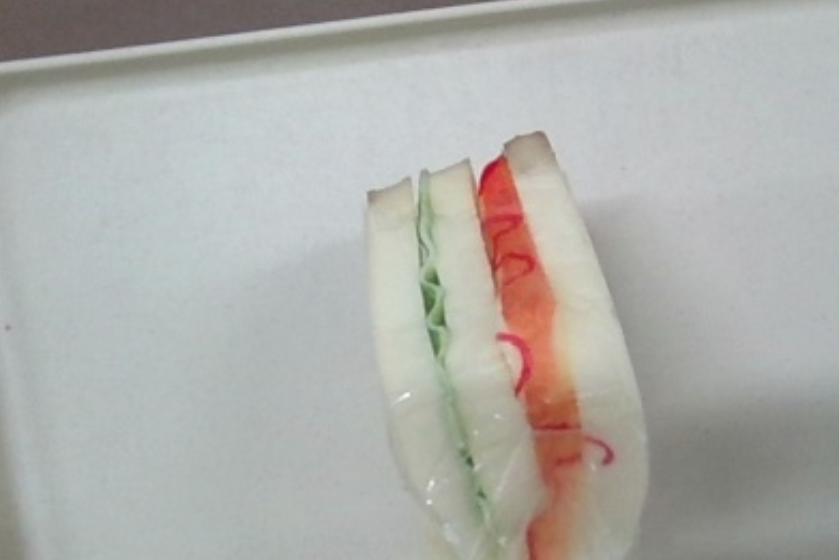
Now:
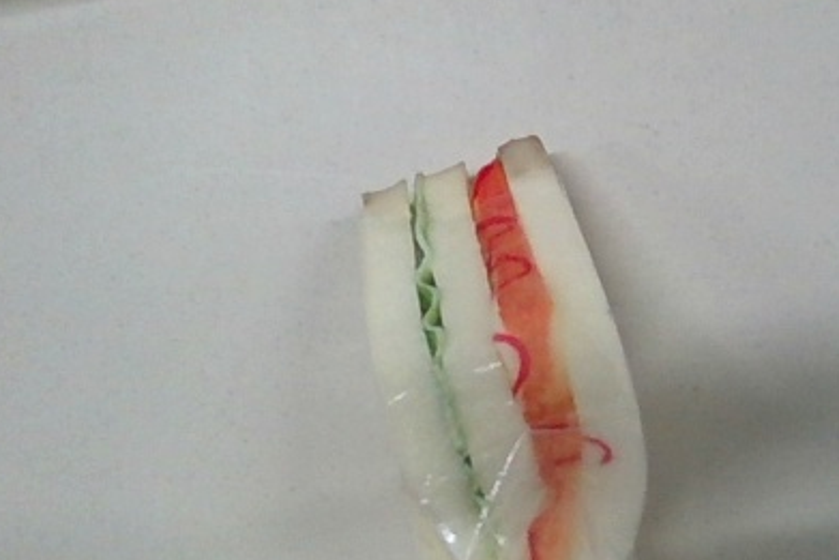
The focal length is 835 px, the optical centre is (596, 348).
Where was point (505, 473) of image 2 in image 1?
moved
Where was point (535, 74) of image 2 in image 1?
[594, 164]
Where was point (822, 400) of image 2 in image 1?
[812, 447]
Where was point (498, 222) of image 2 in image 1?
moved
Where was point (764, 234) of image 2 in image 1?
[773, 308]
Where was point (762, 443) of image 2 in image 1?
[760, 480]
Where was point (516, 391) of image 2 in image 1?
moved
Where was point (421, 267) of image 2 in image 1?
moved
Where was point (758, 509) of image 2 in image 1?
[753, 535]
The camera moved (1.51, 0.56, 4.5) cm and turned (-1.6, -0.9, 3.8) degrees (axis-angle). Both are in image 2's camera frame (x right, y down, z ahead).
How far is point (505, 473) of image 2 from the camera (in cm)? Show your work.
In image 1: it moved, so can't triangulate
Estimated depth: about 14.1 cm
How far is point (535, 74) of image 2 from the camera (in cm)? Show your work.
In image 1: (594, 164)
Lens distortion: small
Without the rotation = (594, 164) rotated by (1.6, 0.9, -3.8) degrees = (594, 140)
Parallax in y = 140 - 74 = 66 px
Pixels from centre = 140 - 348 = -208 px
Depth = (focal length * move down - pixels from centre * move ahead) / parallax = (835 * 0.56 - (-208) * 4.5) / 66 = (467.6 - (-936)) / 66 = 1403.6 / 66 = 21.3 cm
